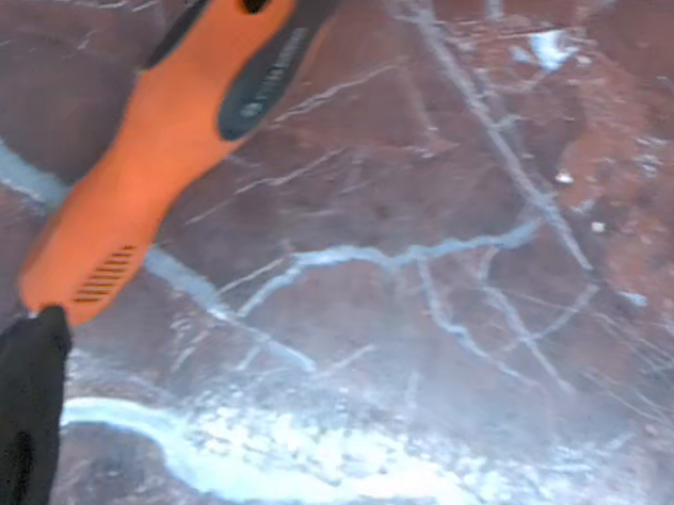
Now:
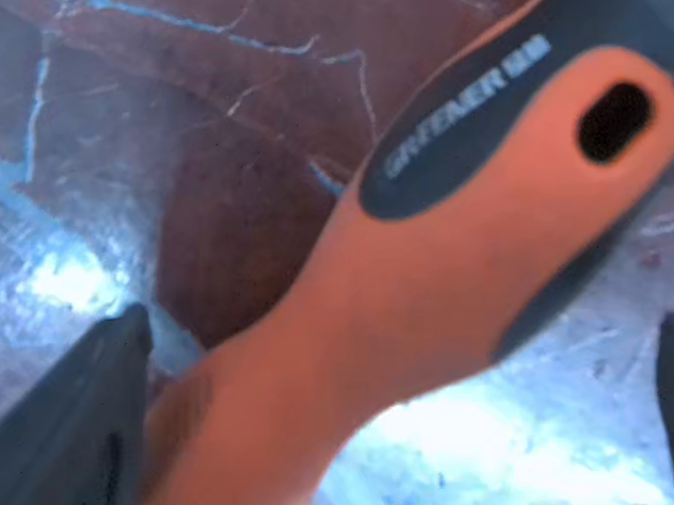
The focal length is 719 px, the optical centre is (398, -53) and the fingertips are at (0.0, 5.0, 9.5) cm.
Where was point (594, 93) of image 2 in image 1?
out of view
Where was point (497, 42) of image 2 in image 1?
out of view
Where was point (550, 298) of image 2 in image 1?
[240, 90]
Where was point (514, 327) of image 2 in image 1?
[223, 109]
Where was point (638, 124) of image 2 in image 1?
out of view
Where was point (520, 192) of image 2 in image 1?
[213, 34]
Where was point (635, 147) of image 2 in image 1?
[270, 3]
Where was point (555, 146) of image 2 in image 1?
[228, 8]
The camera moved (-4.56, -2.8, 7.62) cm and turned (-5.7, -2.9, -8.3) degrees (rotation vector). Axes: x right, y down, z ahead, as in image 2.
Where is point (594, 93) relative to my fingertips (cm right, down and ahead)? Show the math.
In image 1: out of view, so can't triangulate
Estimated depth ≈ 7.9 cm
Right of the camera = (x - centre x) · depth / focal length = (594 - 398) · 7.9 / 719 = 2.2 cm
Down from the camera = (y - centre y) · depth / focal length = (93 - (-53)) · 7.9 / 719 = 1.6 cm
From the fingertips = (right, down, depth) - fingertips = (2.2, 1.6, 7.9) - (0.0, 5.0, 9.5) = (2.2, -3.4, -1.6) cm
Between the fingers? no
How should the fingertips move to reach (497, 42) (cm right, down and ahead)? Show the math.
In image 1: out of view, so can't triangulate
Estimated depth ≈ 9.2 cm
Right of the camera = (x - centre x) · depth / focal length = (497 - 398) · 9.2 / 719 = 1.3 cm
Down from the camera = (y - centre y) · depth / focal length = (42 - (-53)) · 9.2 / 719 = 1.2 cm
From the fingertips = (right, down, depth) - fingertips = (1.3, 1.2, 9.2) - (0.0, 5.0, 9.5) = (1.3, -3.8, -0.3) cm
Between the fingers? no
